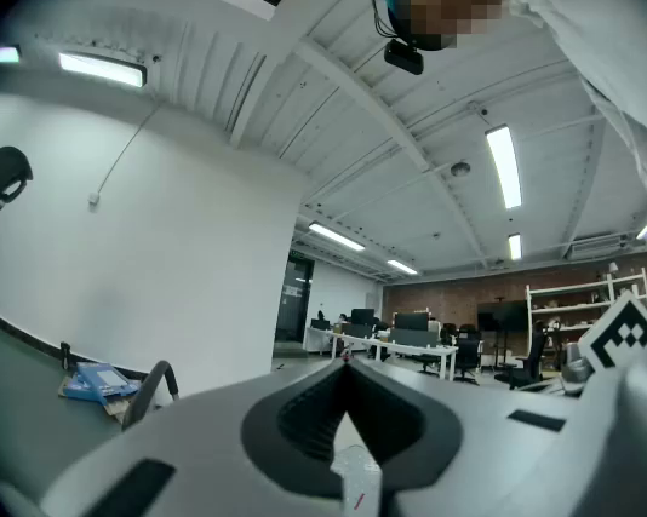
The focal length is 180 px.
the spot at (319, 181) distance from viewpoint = 2431 millimeters
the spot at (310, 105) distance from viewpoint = 1433 millimeters
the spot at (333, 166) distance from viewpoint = 2127 millimeters
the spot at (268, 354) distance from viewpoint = 1613 millimeters
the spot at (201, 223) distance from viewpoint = 1482 millimeters
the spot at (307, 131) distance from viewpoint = 1711 millimeters
